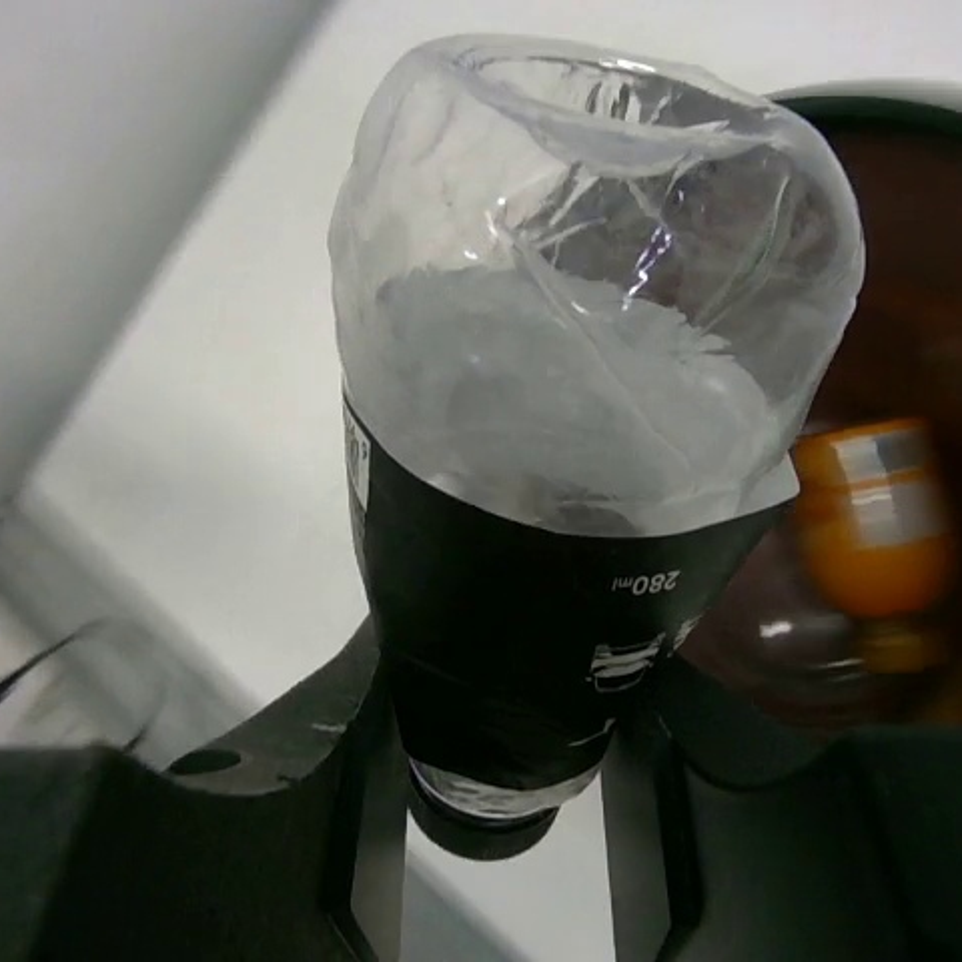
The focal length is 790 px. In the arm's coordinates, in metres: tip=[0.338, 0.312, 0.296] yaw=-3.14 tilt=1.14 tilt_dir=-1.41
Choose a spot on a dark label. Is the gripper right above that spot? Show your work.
Dark label: at (538, 612)
Spot straight below the gripper: (506, 610)
Offset right in the picture ≈ 0.024 m
Offset up in the picture ≈ -0.008 m
Picture right, in the arm's axes = (cos(yaw), sin(yaw)) = (cos(-3.14), sin(-3.14)) = (-1.000, -0.002)
Picture up, in the arm's axes = (-sin(yaw), cos(yaw)) = (0.002, -1.000)
Move = offset right · picture right + offset up · picture up = 0.024 · (-1.000, -0.002) + (-0.008) · (0.002, -1.000) = (-0.024, 0.008) m
Target = tip + move = (0.338, 0.312) + (-0.024, 0.008) = (0.314, 0.320) m
Distance to move = √((-0.024)² + 0.008²) = 0.025 m
Lined up (within 0.02 m)? 0.025 ≥ 0.02, so no
